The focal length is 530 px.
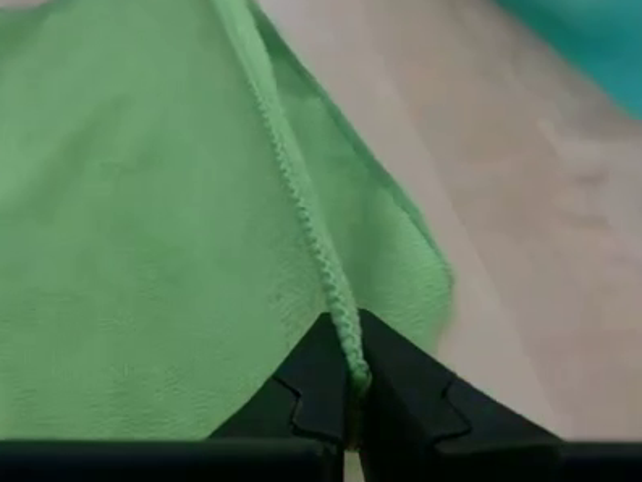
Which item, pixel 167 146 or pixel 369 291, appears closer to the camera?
pixel 369 291

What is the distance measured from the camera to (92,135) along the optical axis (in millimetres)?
235

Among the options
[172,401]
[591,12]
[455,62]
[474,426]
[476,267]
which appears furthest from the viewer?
[455,62]

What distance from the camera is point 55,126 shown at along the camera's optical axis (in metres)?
0.24

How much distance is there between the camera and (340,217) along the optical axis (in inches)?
7.64

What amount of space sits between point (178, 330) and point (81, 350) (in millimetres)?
37

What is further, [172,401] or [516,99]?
[516,99]

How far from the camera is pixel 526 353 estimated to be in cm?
17.6

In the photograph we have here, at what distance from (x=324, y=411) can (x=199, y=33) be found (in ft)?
0.77

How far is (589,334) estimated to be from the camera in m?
0.18

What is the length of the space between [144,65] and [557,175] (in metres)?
0.19

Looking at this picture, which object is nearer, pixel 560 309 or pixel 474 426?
pixel 474 426

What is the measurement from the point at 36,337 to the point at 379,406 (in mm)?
159

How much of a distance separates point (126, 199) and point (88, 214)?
1.7cm

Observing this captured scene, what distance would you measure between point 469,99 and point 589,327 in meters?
0.11

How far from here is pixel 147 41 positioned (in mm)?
260

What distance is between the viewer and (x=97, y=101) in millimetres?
246

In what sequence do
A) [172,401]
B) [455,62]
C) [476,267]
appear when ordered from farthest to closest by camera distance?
[455,62], [476,267], [172,401]

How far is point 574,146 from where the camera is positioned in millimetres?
216

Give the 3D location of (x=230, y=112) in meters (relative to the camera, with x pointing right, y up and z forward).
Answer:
(-0.040, 0.057, 0.230)

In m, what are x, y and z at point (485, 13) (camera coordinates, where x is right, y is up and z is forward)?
(0.081, 0.112, 0.262)

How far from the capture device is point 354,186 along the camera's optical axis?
20.3 centimetres

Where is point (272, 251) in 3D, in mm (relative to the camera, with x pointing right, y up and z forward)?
(-18, -4, 193)
